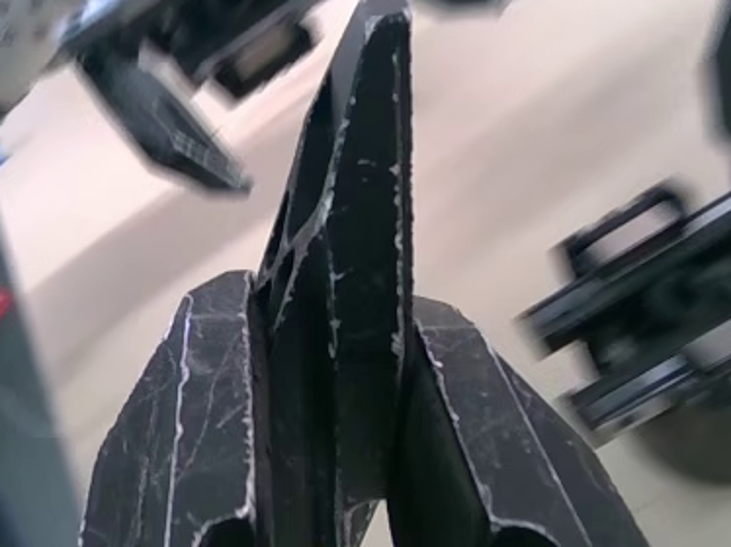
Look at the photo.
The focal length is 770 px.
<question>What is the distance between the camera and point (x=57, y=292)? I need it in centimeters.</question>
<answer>41.7</answer>
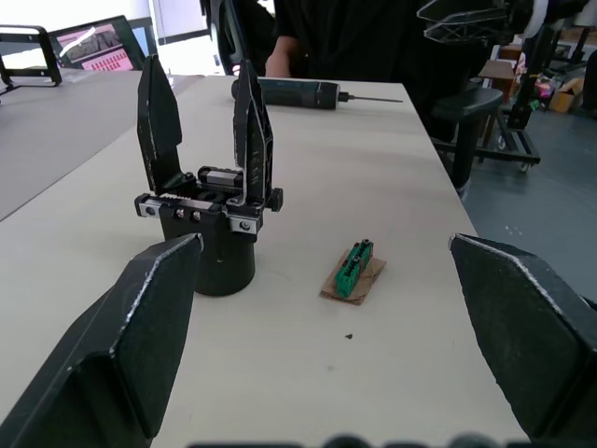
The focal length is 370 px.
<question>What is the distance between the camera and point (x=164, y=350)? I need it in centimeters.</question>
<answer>7.4</answer>
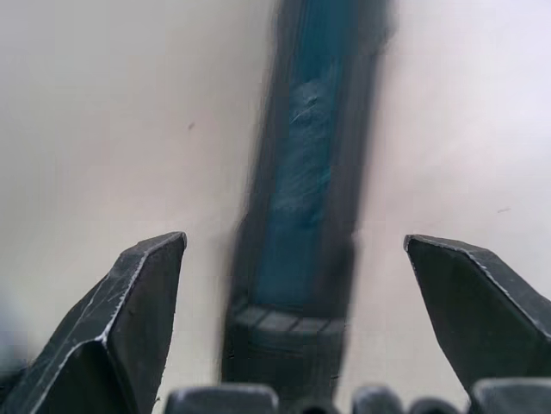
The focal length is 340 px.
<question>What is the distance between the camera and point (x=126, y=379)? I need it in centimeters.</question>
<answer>6.1</answer>
